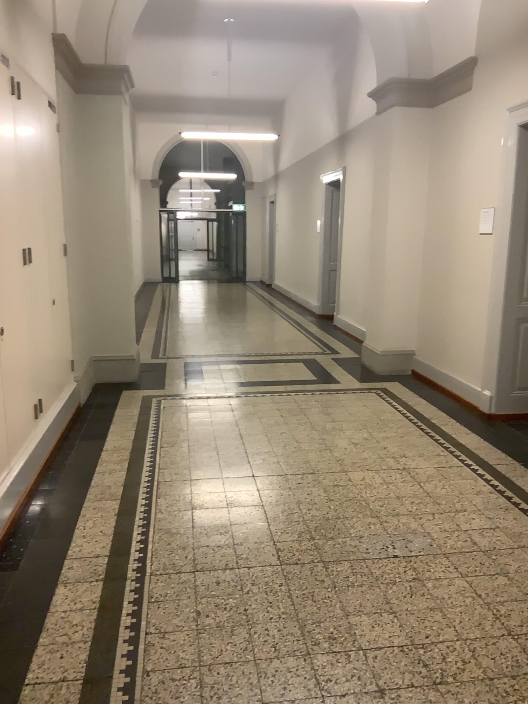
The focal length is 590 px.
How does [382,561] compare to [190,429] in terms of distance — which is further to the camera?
[190,429]

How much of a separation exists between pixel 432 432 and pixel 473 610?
7.23 feet

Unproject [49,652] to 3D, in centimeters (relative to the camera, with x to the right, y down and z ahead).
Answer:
(-78, 113, 214)

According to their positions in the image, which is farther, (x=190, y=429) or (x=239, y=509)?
(x=190, y=429)

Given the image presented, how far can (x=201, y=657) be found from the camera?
7.00 ft

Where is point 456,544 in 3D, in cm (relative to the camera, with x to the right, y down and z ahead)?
(96, 100, 291)

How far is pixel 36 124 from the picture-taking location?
3.83 metres

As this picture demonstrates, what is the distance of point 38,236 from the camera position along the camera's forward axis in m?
3.81

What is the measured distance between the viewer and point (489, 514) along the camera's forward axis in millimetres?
3219

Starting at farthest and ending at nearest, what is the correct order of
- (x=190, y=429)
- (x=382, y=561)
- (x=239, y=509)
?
(x=190, y=429)
(x=239, y=509)
(x=382, y=561)

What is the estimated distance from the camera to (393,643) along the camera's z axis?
2.21 metres

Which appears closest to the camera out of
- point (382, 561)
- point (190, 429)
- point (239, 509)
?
point (382, 561)

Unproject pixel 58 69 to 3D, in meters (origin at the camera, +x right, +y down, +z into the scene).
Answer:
(-1.65, -2.21, 4.70)

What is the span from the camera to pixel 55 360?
4391mm

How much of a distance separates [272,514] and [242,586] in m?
0.68

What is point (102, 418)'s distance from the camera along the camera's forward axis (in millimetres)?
4676

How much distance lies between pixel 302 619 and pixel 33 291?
8.14 ft

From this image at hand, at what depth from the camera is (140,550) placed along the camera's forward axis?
9.31 ft

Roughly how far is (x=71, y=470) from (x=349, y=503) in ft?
5.76

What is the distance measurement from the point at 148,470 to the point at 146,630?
154 cm

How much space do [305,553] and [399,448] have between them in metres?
1.59

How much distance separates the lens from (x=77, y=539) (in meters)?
2.93
